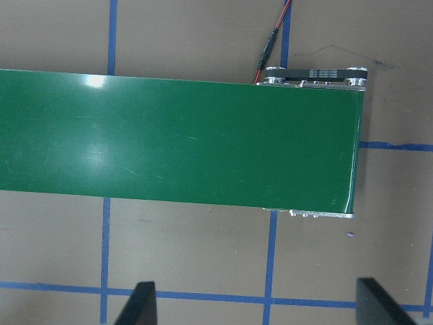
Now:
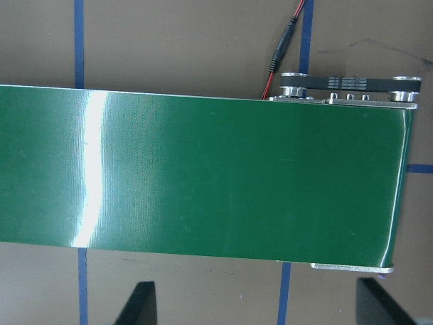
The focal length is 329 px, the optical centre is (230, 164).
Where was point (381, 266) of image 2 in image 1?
[344, 212]
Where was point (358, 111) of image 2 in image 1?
[322, 92]
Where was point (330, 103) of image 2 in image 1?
[300, 86]
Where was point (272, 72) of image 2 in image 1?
[260, 69]
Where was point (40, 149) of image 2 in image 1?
[84, 121]
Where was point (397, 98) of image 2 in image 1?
[350, 83]
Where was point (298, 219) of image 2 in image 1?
[279, 175]
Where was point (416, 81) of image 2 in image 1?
[363, 71]
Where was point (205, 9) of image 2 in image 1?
[209, 22]
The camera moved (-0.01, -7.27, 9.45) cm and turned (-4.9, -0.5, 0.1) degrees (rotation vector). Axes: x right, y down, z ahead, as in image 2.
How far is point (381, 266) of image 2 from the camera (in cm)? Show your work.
Same point in image 1: (344, 212)
Lens distortion: small
With the camera's turn undone = (344, 212) rotated by (4.9, 0.5, -0.1) degrees = (346, 183)
Shift in y = 183 − 266 = -83 px
Pixels from centre = 183 − 164 = 19 px
Depth = (focal length × move down − pixels from centre × move ahead) ÷ shift = (329 × (-7.27) − 19 × 9.45) ÷ (-83) = (-2391.83 − 179.55) ÷ (-83) = -2571.38 ÷ (-83) = 31.0 cm
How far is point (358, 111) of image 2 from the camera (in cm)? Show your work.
Same point in image 1: (322, 92)
Lens distortion: small
With the camera's turn undone = (322, 92) rotated by (4.9, 0.5, -0.1) degrees = (327, 61)
Shift in y = 61 − 111 = -50 px
Pixels from centre = 61 − 164 = -103 px
Depth = (focal length × move down − pixels from centre × move ahead) ÷ shift = (329 × (-7.27) − (-103) × 9.45) ÷ (-50) = (-2391.83 − (-973.35)) ÷ (-50) = -1418.48 ÷ (-50) = 28.4 cm
